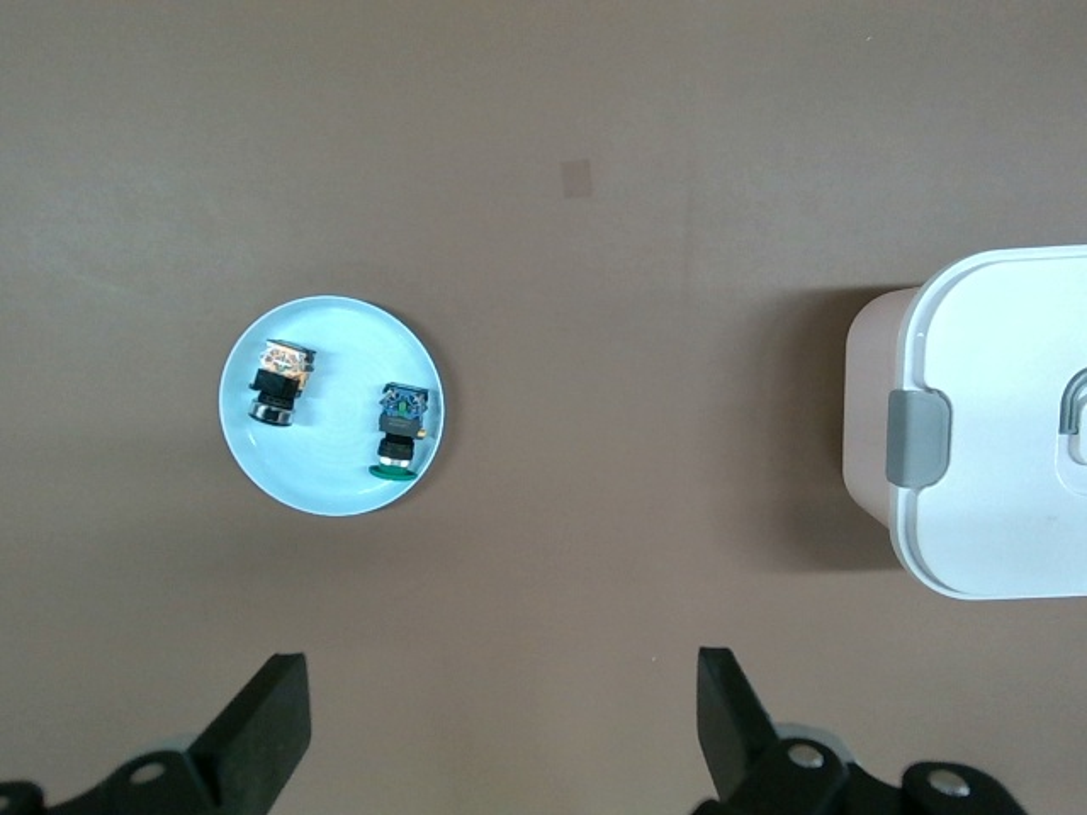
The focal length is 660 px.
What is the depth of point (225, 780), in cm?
11.3
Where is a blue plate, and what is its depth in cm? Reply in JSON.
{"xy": [311, 466], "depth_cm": 56.7}
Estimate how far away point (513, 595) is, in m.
0.593
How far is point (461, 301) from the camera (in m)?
0.554
